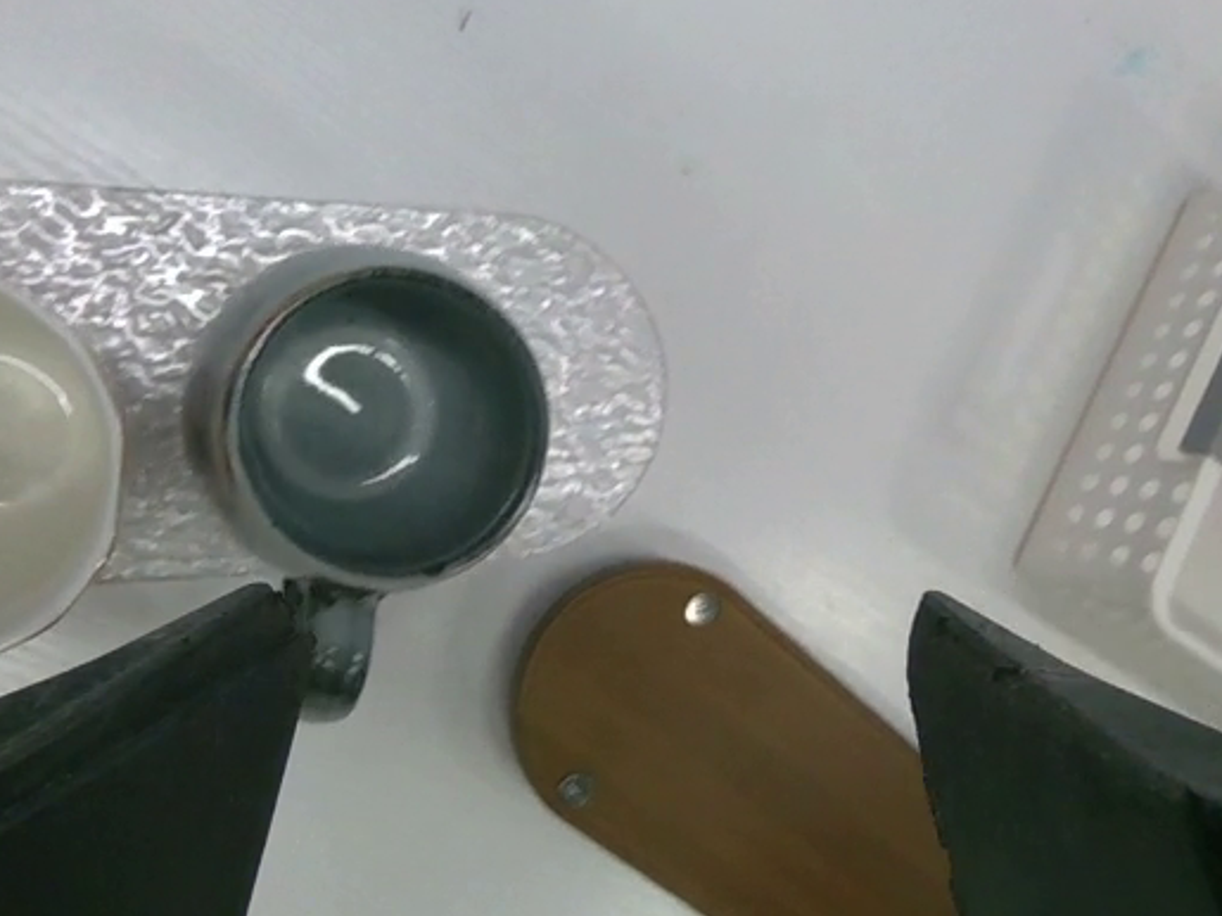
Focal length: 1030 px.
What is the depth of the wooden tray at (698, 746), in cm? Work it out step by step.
Real span ≈ 9.7 cm
Opposite edges: (706, 914), (858, 701)
Span in the image = sqrt((858 - 706)^2 + (914 - 701)^2) = 262 px
Distance from the camera = focal length * real span / span in the image = 1030 * 9.7 / 262 = 38.1 cm
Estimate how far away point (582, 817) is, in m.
0.355
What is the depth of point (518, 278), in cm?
35.0
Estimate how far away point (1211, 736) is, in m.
0.092
